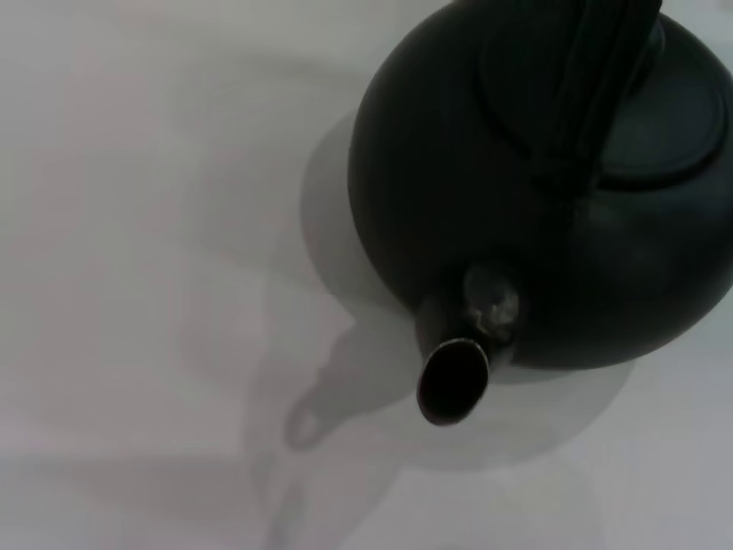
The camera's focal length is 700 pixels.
Give a pixel on the lid, and its distance along the optical axis in cm.
(670, 120), 19.6 cm
Need depth of the handle at (585, 92) from the camera. Measure in cm.
15.9
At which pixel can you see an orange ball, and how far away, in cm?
Orange ball not visible
Find the teapot. Give the pixel, then the depth in cm.
(540, 195), 18.8 cm
